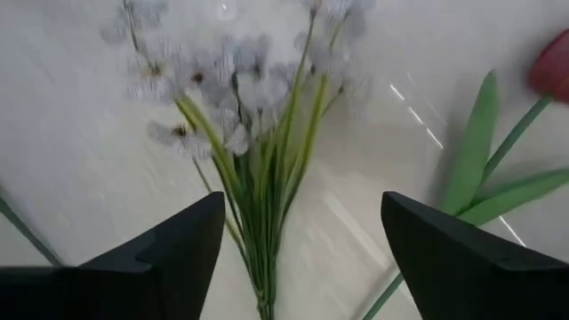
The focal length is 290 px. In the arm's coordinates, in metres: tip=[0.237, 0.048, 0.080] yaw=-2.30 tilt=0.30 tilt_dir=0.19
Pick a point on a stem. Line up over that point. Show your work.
Stem: pixel (396, 284)
Going straight down, the gripper lands at: (331, 163)
Gap right in the image ~ 0.046 m
Gap up in the image ~ -0.082 m
Image right, in the arm's axes = (cos(yaw), sin(yaw)) = (cos(-2.30), sin(-2.30)) = (-0.666, -0.746)
Image up, in the arm's axes = (-sin(yaw), cos(yaw)) = (0.746, -0.666)
Move = gap right * image right + gap up * image up = 0.046 * (-0.666, -0.746) + (-0.082) * (0.746, -0.666) = (-0.092, 0.020) m
New position = tip + move = (0.237, 0.048) + (-0.092, 0.020) = (0.145, 0.068) m
Distance to move = sqrt((-0.092)**2 + 0.020**2) = 0.094 m
Lined up before the move (within 0.02 m)? 0.094 >= 0.02, so no
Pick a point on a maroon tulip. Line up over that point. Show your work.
Maroon tulip: pixel (549, 69)
Going straight down, the gripper lands at: (331, 163)
Gap right in the image ~ 0.106 m
Gap up in the image ~ 0.055 m
Image right, in the arm's axes = (cos(yaw), sin(yaw)) = (cos(-2.30), sin(-2.30)) = (-0.666, -0.746)
Image up, in the arm's axes = (-sin(yaw), cos(yaw)) = (0.746, -0.666)
Move = gap right * image right + gap up * image up = 0.106 * (-0.666, -0.746) + 0.055 * (0.746, -0.666) = (-0.030, -0.116) m
New position = tip + move = (0.237, 0.048) + (-0.030, -0.116) = (0.207, -0.068) m
Distance to move = sqrt((-0.030)**2 + (-0.116)**2) = 0.120 m
Lined up before the move (within 0.02 m)? 0.120 >= 0.02, so no
